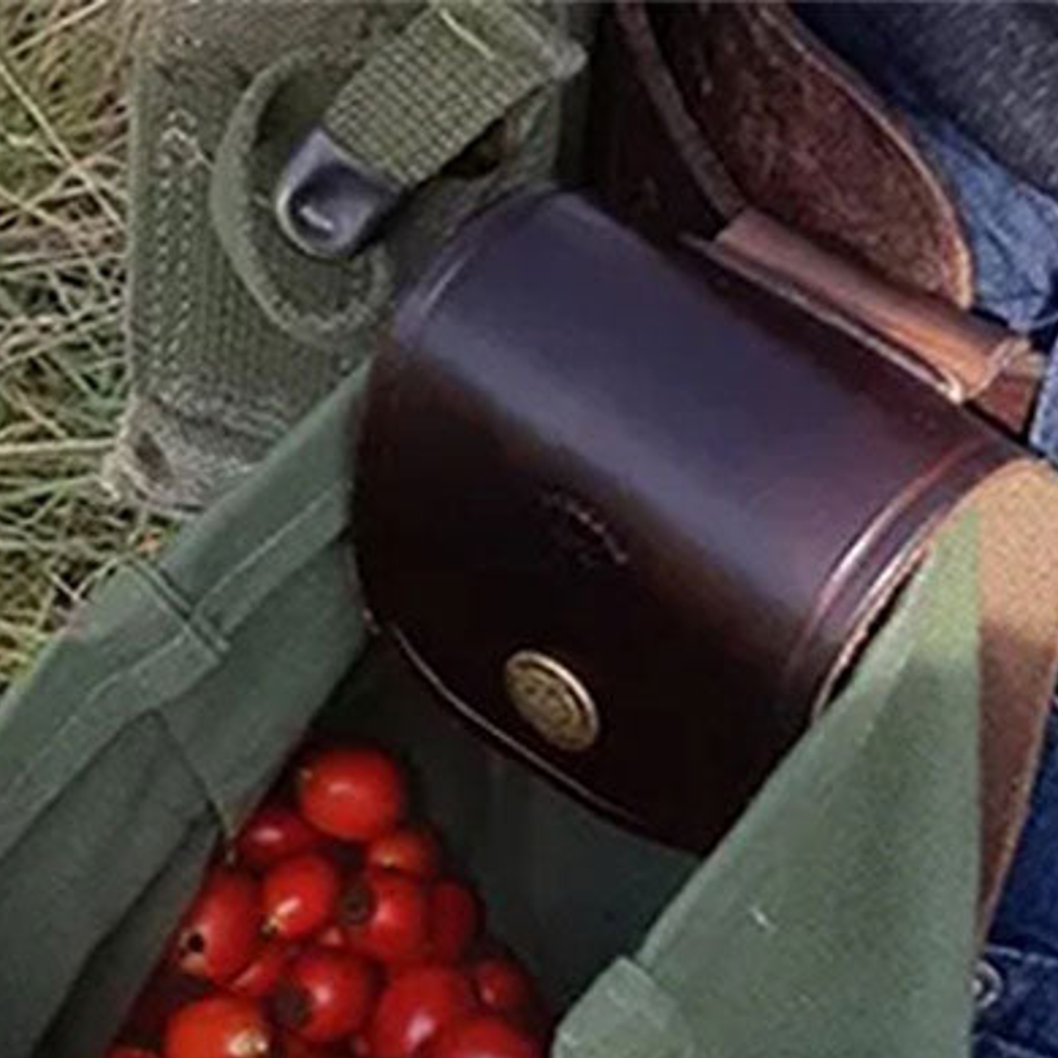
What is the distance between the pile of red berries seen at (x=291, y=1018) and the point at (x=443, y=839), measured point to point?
0.045m
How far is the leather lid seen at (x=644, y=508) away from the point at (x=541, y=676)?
0.045m
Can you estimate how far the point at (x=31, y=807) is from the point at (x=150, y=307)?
0.129m
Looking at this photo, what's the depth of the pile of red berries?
0.870m
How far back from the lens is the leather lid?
0.744m
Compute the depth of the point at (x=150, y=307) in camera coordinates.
0.860m
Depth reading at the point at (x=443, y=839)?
0.863m
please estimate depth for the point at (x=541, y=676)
0.779m
